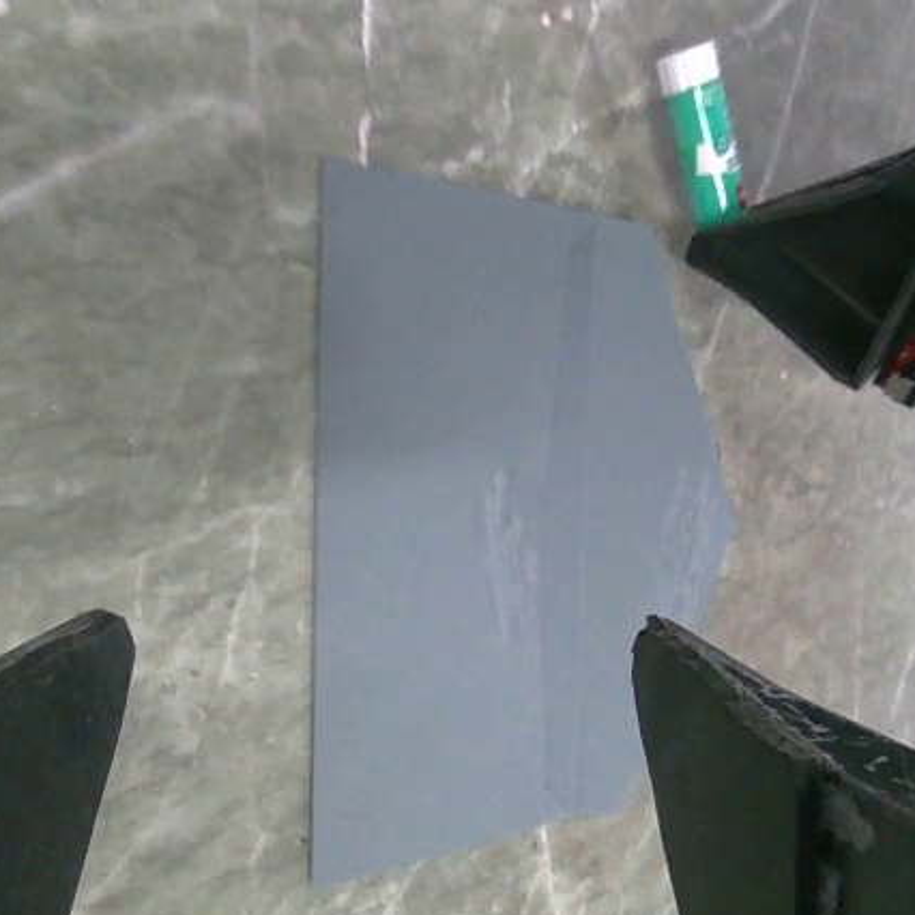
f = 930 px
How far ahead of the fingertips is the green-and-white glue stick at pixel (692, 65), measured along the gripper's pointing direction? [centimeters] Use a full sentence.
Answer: Depth-wise, along the approach, the green-and-white glue stick at pixel (692, 65) lies in front of the fingers by 23.8 centimeters.
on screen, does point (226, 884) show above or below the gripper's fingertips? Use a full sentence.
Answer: Point (226, 884) appears below the gripper's fingertips in the photo.
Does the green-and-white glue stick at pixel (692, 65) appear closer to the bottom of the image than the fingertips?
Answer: No.
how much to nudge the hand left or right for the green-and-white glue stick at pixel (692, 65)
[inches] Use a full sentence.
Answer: The arm's lateral step to align the jaws with the green-and-white glue stick at pixel (692, 65) is 3.9 inches to the right.
